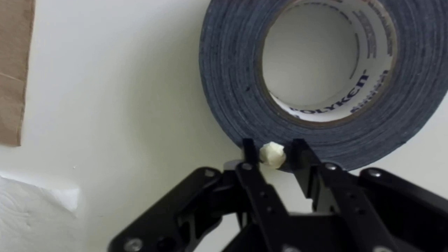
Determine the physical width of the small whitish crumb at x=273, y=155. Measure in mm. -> Approximately 18 millimetres.
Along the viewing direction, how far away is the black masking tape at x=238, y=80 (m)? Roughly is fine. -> Approximately 0.16 metres.
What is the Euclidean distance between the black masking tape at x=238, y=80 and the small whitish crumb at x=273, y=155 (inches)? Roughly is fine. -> Approximately 2 inches.
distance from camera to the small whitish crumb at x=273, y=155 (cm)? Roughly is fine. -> Approximately 16 centimetres.
